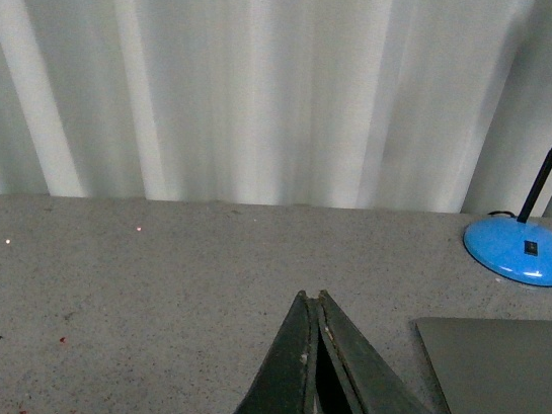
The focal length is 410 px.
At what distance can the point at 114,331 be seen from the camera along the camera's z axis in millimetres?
397

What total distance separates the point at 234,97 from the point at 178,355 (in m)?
0.335

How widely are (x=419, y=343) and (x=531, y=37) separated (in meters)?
0.415

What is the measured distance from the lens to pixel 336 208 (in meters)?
0.636

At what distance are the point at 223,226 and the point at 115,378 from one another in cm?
26.7

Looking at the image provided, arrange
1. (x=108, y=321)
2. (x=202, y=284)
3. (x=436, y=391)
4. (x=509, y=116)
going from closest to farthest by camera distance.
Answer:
(x=436, y=391) < (x=108, y=321) < (x=202, y=284) < (x=509, y=116)

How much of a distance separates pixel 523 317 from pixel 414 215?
0.219m

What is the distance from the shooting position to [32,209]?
592 mm

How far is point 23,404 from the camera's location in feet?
1.063

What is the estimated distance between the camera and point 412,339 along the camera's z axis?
410mm

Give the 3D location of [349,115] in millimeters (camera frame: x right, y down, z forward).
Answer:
(100, -123, 554)

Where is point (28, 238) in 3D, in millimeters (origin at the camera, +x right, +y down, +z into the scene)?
(-329, 42, 528)

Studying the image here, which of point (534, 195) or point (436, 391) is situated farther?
point (534, 195)

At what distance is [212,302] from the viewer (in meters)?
0.441

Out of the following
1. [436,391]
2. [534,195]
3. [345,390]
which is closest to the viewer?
[345,390]

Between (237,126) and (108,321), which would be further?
(237,126)

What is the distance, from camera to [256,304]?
441 mm

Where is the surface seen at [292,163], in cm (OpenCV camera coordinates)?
(2.4, -6.4, 60.6)

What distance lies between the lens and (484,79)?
52.5 cm

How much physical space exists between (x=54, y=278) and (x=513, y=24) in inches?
24.45

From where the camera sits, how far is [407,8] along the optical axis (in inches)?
19.18

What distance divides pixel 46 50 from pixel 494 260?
629 mm

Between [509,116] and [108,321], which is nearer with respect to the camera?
[108,321]
